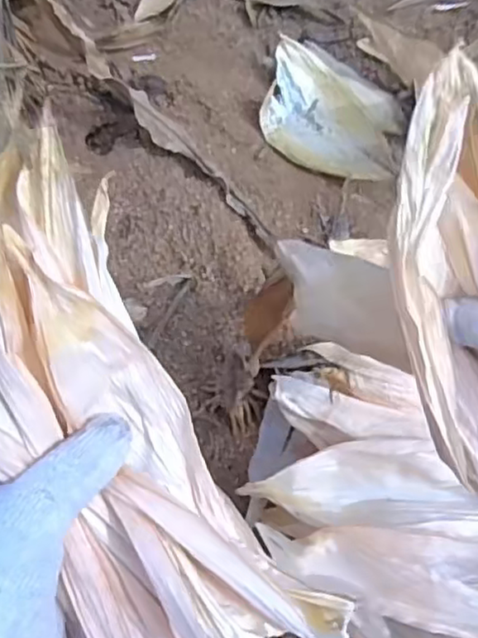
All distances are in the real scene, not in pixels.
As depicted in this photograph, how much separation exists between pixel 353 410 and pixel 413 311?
0.856 feet

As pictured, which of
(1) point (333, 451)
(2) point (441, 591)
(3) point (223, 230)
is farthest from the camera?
(3) point (223, 230)

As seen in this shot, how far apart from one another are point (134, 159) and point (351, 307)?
41.4 cm

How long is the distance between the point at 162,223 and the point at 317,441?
287mm

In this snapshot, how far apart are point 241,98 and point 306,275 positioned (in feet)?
1.591

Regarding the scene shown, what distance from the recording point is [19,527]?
25.6cm

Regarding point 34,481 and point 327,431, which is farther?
point 327,431

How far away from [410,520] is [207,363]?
250 mm

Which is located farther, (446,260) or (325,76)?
(325,76)

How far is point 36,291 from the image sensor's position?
24.7 cm

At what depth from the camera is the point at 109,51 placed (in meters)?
0.803

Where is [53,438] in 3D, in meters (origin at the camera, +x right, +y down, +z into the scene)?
(-0.082, 0.053, 0.282)

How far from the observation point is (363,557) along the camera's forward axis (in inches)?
22.48

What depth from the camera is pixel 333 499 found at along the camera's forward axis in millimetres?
628

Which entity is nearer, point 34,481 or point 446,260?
point 34,481

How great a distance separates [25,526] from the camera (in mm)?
257

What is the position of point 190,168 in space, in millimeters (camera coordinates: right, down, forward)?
(-57, -168, 764)

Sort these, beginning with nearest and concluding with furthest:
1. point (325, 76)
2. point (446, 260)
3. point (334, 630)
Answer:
point (334, 630)
point (446, 260)
point (325, 76)

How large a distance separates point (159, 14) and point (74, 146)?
0.238 meters

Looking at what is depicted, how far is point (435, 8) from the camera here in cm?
91.8

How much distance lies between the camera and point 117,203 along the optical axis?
0.741 m

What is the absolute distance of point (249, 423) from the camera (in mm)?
666

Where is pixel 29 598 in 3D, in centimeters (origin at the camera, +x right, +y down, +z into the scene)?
(-8.6, 11.4, 25.5)
